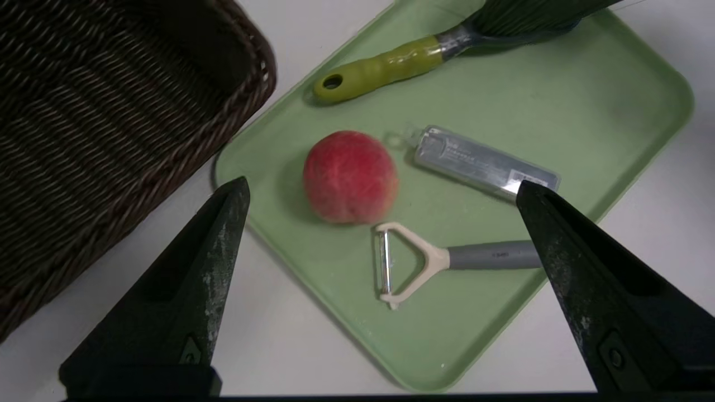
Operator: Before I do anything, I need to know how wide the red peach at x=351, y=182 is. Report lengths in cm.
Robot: 6.8cm wide.
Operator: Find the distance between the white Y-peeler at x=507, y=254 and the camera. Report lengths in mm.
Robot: Its depth is about 289mm.
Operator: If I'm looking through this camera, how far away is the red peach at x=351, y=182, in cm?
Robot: The depth is 24.1cm.
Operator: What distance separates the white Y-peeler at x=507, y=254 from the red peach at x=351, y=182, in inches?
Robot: Estimated: 5.7in.
